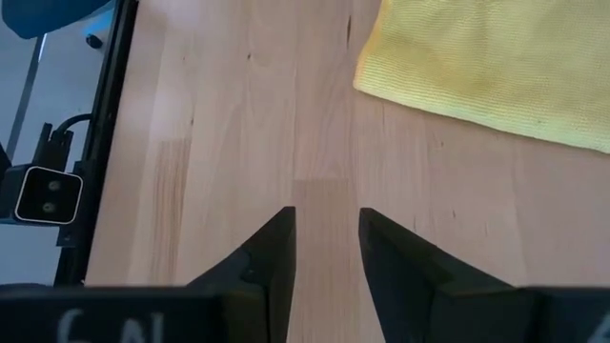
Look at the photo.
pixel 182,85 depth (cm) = 29
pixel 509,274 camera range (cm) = 17
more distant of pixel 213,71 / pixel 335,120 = pixel 213,71
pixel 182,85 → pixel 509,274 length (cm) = 29
